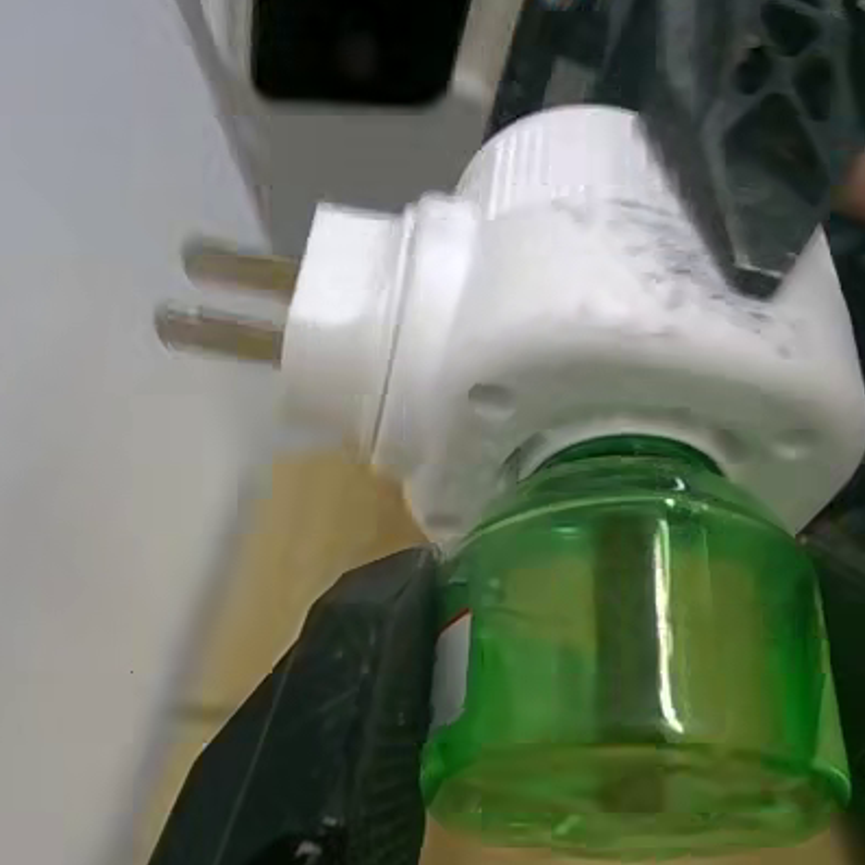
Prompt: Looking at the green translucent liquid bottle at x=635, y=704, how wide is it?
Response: approx. 0.037m

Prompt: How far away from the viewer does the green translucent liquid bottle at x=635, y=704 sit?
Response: approx. 0.071m

